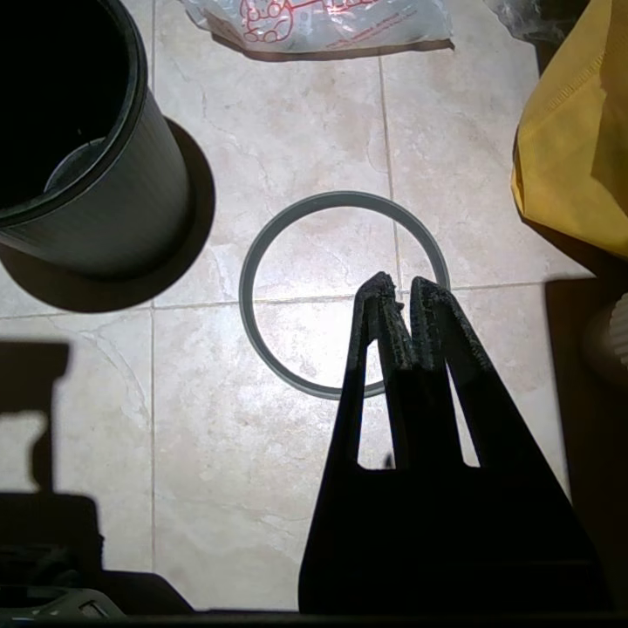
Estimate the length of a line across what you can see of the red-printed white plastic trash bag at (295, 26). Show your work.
Actual span ≈ 33.3 cm
Edge pixels: (199, 26), (450, 26)
Span in the image = 450 − 199 = 251 px
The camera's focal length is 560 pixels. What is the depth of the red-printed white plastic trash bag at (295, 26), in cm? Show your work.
Depth = focal length × actual span / span in the image = 560 × 33.3 / 251 = 74.3 cm
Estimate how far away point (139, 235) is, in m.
0.592
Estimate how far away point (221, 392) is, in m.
0.664
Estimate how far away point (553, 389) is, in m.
0.673
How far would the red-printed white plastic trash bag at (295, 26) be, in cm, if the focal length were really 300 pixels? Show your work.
Depth = focal length × actual span / span in the image = 300 × 33.3 / 251 = 39.8 cm
